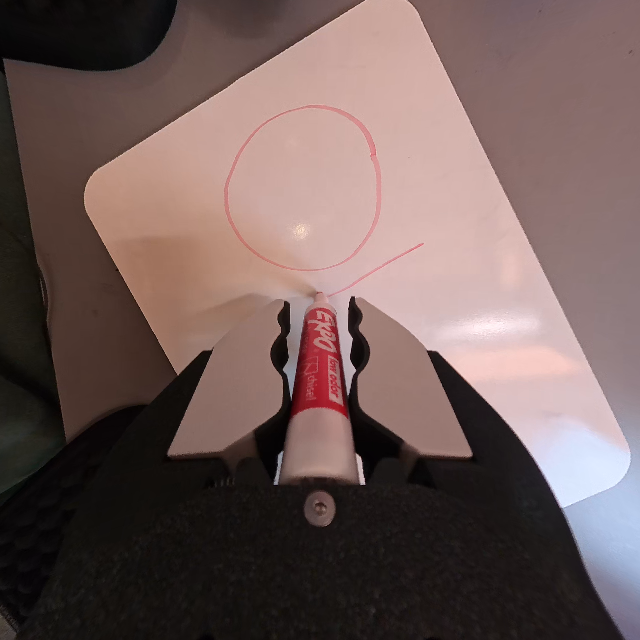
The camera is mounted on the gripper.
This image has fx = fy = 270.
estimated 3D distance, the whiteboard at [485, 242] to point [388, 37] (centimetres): 13.2
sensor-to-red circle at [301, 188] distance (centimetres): 16.4
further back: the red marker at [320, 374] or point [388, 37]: point [388, 37]
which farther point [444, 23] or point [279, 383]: point [444, 23]
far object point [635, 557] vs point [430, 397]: point [635, 557]
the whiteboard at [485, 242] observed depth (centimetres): 16.0
